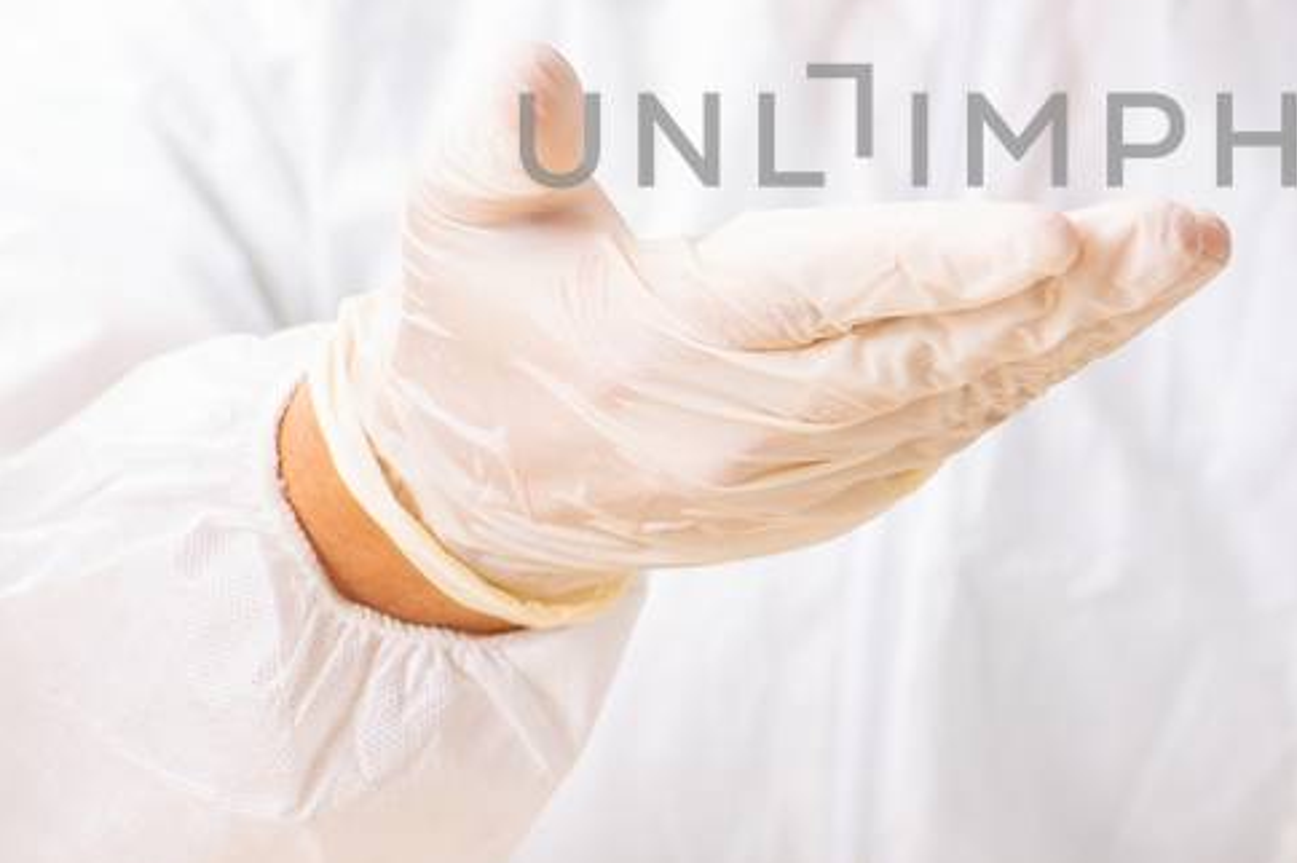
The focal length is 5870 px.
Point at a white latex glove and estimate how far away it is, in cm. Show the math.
Position in the image: (698, 363)
Edges: (322, 416), (1220, 261)
Apparent span = sqrt((1220 - 322)^2 + (416 - 261)^2) = 911 px
Physical span ≈ 16.3 cm
Distance = focal length * physical span / apparent span = 5870 * 16.3 / 911 = 105.0 cm
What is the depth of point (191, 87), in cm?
136.5
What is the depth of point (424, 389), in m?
1.067
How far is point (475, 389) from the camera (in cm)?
106.1
